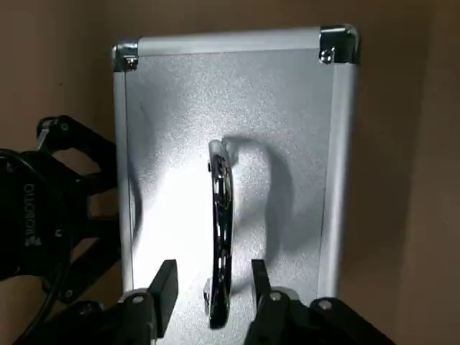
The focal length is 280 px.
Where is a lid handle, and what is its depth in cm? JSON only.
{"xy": [219, 194], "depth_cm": 14.1}
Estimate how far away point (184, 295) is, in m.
0.194
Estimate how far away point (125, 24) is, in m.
0.341
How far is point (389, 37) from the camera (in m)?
0.279
